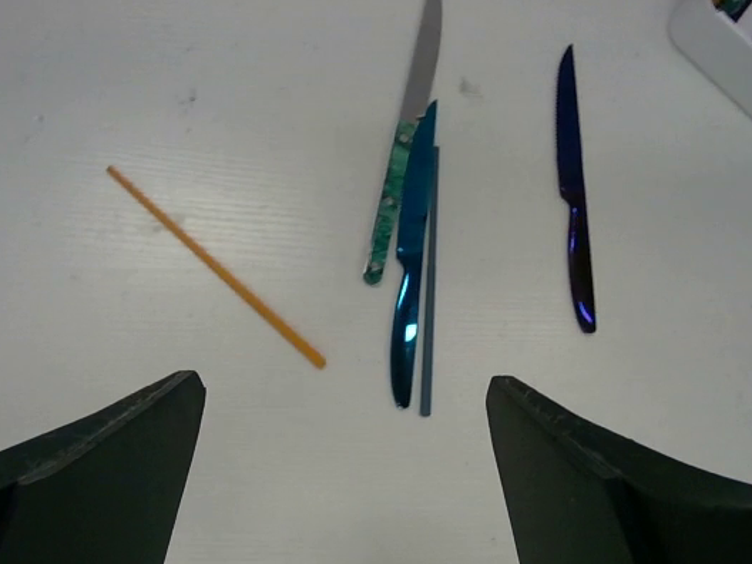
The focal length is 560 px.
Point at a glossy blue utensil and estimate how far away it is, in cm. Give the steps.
Position in the image: (418, 184)
Opposite edges: (396, 403), (423, 117)
Span in the image = √((423 − 396)² + (403 − 117)²) = 287 px
True span ≈ 19.8 cm
Depth = focal length × true span / span in the image = 560 × 19.8 / 287 = 38.6 cm
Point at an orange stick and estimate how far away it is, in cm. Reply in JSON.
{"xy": [265, 312], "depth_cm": 36.0}
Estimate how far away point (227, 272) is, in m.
0.358
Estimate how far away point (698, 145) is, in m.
0.422
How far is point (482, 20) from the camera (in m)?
0.402
